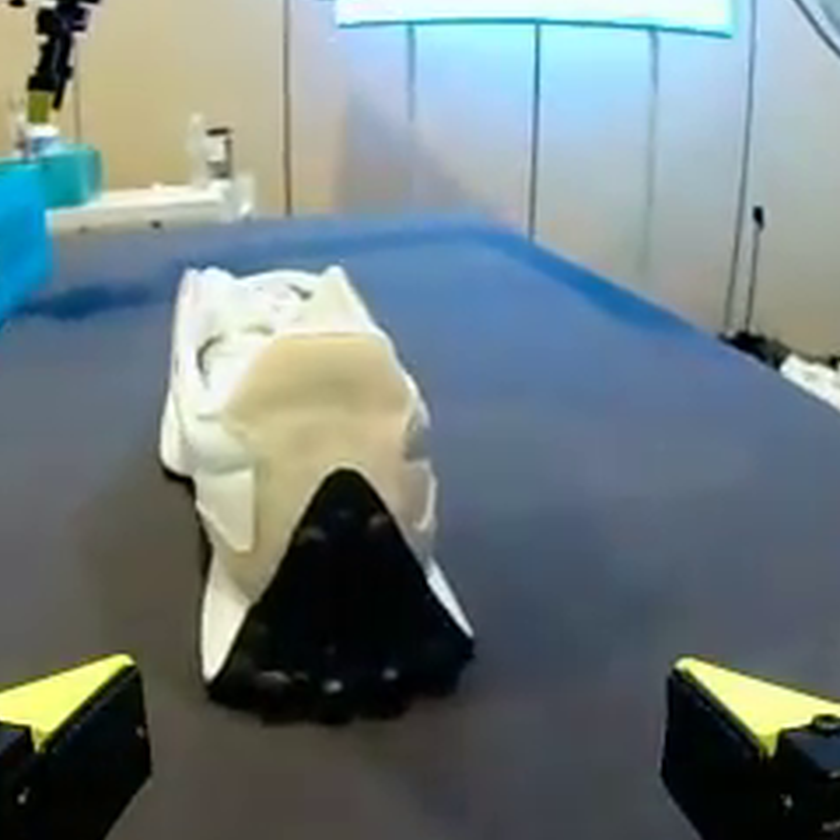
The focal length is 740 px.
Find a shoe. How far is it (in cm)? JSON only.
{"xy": [295, 467], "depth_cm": 20.2}
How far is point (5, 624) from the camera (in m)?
0.253
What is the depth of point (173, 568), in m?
0.299
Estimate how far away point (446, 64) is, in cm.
224.5
